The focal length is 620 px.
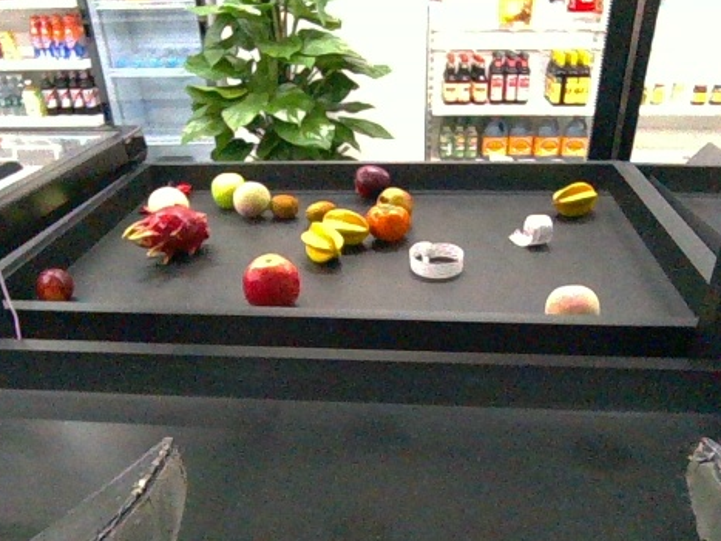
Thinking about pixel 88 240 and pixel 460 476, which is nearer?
pixel 460 476

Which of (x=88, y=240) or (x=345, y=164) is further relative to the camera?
(x=345, y=164)

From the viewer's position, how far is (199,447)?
0.74m

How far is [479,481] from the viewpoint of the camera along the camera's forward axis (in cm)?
66.7

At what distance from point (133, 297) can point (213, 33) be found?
1.42 m

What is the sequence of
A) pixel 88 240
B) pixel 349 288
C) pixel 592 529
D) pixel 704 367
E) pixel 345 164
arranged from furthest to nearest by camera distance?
1. pixel 345 164
2. pixel 88 240
3. pixel 349 288
4. pixel 704 367
5. pixel 592 529

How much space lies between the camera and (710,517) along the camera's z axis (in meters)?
0.09

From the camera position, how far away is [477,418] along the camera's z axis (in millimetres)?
757

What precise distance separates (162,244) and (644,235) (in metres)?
0.91

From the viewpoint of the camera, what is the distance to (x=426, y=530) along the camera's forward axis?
61.2 cm

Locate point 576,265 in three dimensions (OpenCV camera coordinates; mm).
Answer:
(394, -9, 1115)

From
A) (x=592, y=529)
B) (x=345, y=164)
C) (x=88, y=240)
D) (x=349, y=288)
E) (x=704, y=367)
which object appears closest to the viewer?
(x=592, y=529)

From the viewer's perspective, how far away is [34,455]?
0.74m

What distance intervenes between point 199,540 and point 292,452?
0.15 metres

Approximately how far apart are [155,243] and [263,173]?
0.45 meters

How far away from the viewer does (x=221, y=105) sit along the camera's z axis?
7.135 ft

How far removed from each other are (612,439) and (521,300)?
34.1 centimetres

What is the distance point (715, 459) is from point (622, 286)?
1.03 m

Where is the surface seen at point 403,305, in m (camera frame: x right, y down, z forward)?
(0.072, 0.059, 1.022)

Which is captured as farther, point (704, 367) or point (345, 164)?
point (345, 164)

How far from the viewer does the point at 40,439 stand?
76.1cm

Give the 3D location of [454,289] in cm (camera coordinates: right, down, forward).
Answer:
(16.2, 3.4, 105.6)

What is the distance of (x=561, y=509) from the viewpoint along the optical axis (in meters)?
0.63
